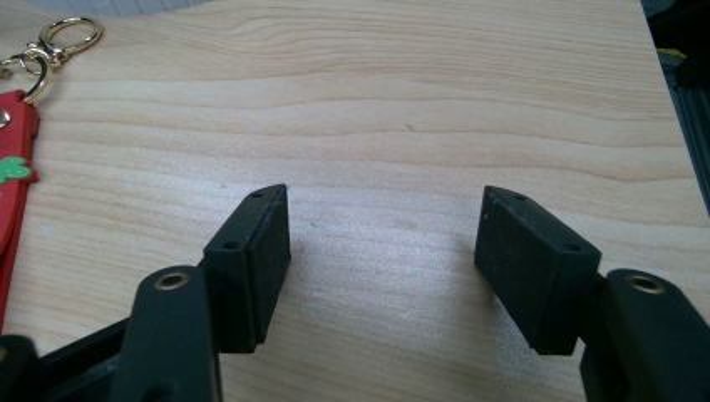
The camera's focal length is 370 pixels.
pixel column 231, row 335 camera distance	7 centimetres
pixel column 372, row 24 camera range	16 centimetres
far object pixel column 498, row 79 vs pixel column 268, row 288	pixel column 498, row 79
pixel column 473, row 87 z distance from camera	14 centimetres
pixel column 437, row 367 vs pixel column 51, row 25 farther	pixel column 51, row 25
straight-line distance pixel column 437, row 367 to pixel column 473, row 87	10 centimetres
